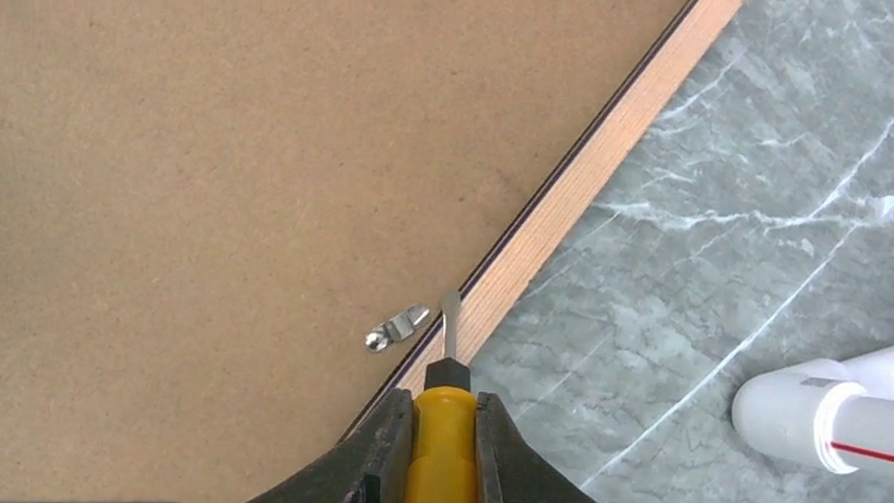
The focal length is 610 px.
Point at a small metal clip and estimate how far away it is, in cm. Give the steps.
Pixel: (393, 331)
Endpoints: (367, 347), (429, 309)
Size in the image = √((429 − 367)² + (347 − 309)²) = 73 px
True size ≈ 2.4 cm
Depth = focal length × true size / size in the image = 610 × 2.4 / 73 = 20.1 cm
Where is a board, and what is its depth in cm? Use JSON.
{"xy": [186, 178], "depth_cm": 18.0}
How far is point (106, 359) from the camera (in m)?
0.17
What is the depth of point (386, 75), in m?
0.20
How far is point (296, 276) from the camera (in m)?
0.19
